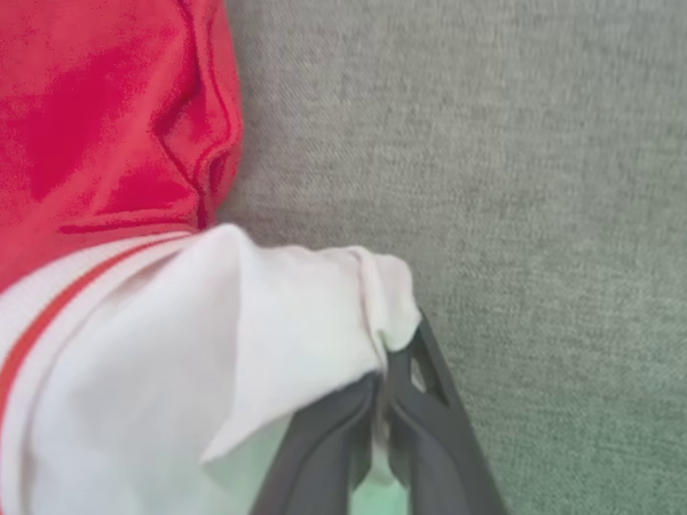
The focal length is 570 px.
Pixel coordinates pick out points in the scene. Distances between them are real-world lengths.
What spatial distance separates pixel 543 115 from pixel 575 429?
6.6cm

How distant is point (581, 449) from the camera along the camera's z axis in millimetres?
112

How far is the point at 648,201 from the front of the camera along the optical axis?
0.372 ft

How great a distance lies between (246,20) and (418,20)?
45mm

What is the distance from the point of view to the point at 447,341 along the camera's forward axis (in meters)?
0.120

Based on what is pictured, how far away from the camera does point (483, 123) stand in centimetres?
12.5

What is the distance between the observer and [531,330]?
0.116m

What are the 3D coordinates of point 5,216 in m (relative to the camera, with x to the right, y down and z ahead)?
(-0.082, -0.010, 0.141)

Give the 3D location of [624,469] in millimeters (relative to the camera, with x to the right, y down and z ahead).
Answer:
(55, 41, 109)

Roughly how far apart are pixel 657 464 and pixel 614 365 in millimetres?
20

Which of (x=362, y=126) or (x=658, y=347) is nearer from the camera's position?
(x=658, y=347)

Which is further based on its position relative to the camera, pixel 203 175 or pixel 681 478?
pixel 203 175

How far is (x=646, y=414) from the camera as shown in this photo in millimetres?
109

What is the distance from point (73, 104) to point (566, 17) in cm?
11.6

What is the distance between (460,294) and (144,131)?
3.08 inches

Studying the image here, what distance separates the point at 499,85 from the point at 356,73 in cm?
3.4

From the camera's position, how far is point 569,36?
123 millimetres

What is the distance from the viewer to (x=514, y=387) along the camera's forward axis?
0.381ft

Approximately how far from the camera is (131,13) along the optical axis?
128mm

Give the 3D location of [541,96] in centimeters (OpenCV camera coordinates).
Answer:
(4.4, -3.6, 12.2)

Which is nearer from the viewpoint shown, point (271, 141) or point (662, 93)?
point (662, 93)
